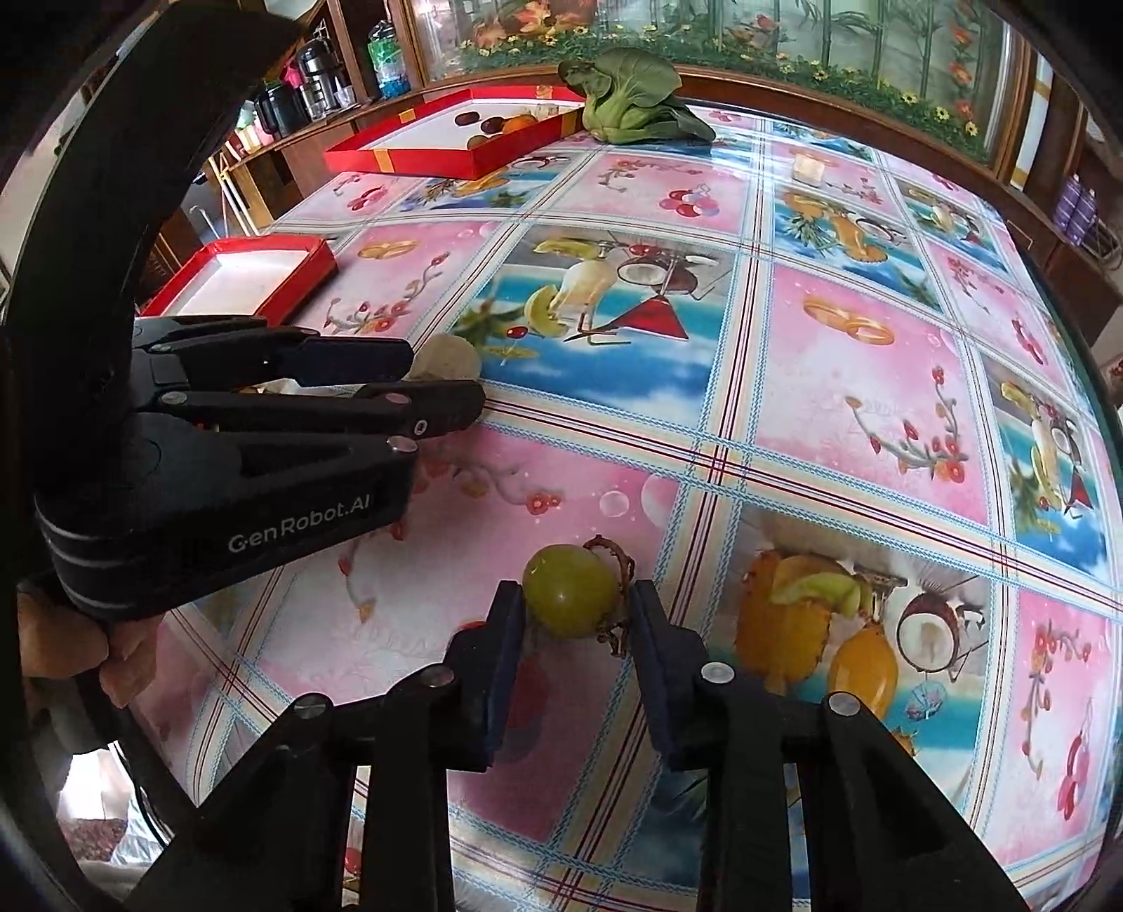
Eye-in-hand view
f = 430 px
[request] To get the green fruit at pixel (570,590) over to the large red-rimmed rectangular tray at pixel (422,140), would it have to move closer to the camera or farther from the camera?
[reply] Farther
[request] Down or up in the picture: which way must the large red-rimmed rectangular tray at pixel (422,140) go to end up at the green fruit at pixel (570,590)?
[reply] Down
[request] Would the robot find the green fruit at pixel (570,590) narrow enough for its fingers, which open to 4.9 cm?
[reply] Yes
